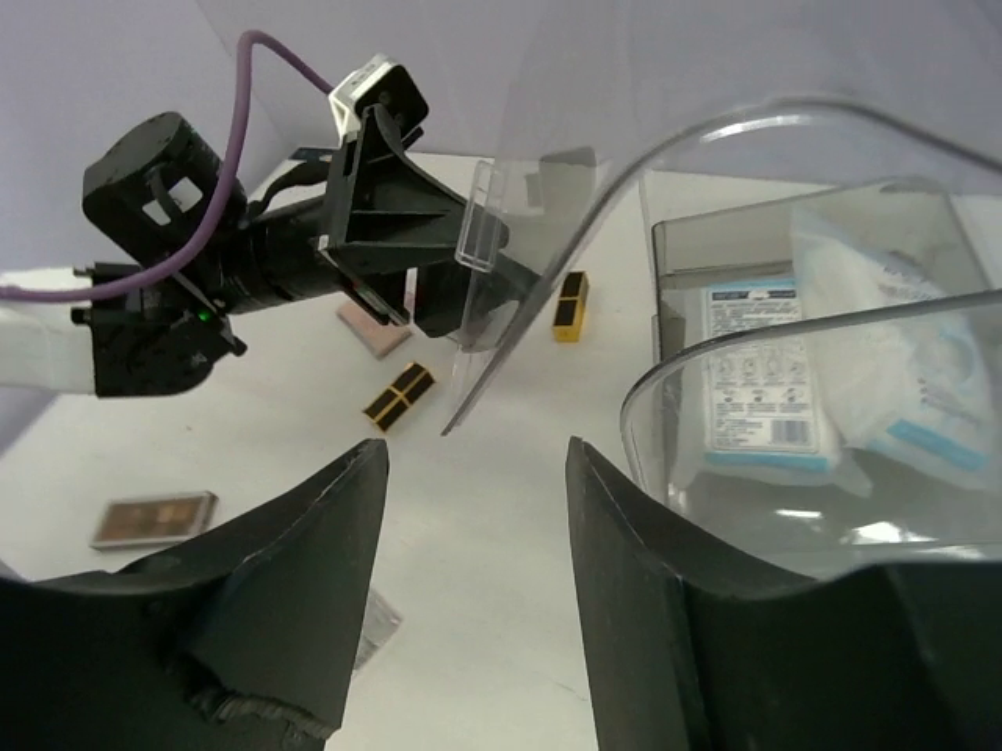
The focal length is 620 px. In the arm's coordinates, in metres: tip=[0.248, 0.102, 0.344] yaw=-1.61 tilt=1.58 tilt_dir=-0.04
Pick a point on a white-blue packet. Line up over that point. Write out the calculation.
White-blue packet: pixel (763, 382)
Spot straight below the gripper: (633, 722)
Error right in the picture ≈ 0.108 m
Error up in the picture ≈ 0.135 m
Picture right, in the arm's axes = (cos(yaw), sin(yaw)) = (cos(-1.61), sin(-1.61)) = (-0.039, -0.999)
Picture up, in the arm's axes = (-sin(yaw), cos(yaw)) = (0.999, -0.039)
Move = error right · picture right + error up · picture up = 0.108 · (-0.039, -0.999) + 0.135 · (0.999, -0.039) = (0.131, -0.113) m
New position = tip + move = (0.248, 0.102) + (0.131, -0.113) = (0.379, -0.011) m
Distance to move = √(0.131² + (-0.113)²) = 0.173 m
Already lined up (within 0.02 m)? 0.173 ≥ 0.02, so no
